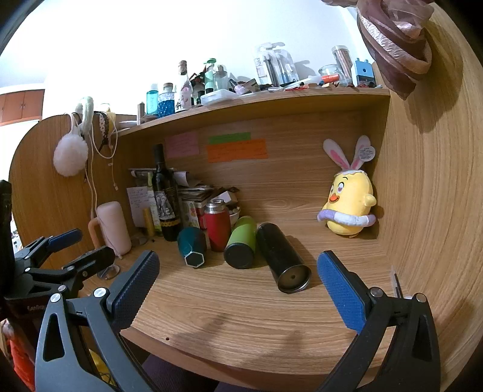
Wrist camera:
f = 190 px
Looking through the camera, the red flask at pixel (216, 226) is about 446 mm away.
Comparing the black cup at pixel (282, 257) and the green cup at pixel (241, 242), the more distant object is the green cup.
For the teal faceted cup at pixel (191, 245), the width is 65 mm.
